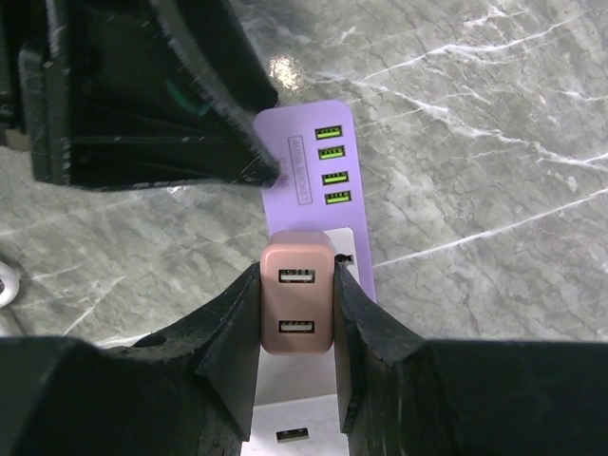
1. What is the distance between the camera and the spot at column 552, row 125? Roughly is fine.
That's 8 inches.
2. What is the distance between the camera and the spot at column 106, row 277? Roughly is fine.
That's 9 inches.
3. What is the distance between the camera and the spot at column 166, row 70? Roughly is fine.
That's 4 inches.
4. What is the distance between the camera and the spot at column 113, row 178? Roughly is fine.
That's 5 inches.
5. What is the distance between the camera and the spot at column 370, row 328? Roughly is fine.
That's 3 inches.
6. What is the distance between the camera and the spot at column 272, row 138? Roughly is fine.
That's 7 inches.
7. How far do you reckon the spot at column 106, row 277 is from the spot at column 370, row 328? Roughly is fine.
It comes to 7 inches.
